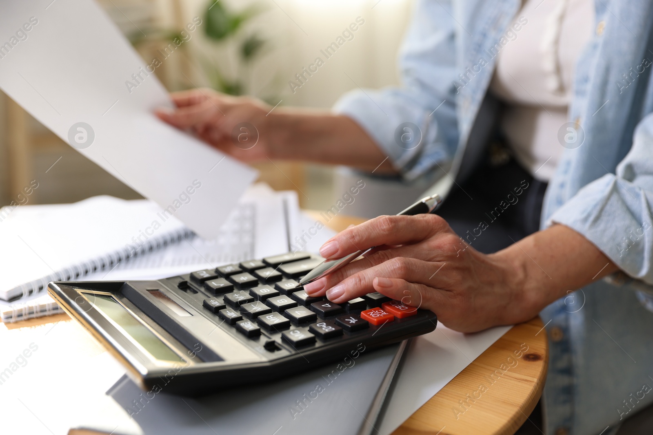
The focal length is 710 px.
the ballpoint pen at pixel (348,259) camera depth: 14.6 in
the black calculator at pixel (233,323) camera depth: 13.0 in
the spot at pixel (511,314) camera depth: 15.3 in
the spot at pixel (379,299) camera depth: 13.9 in
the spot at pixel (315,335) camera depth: 12.7 in
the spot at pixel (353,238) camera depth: 14.3 in
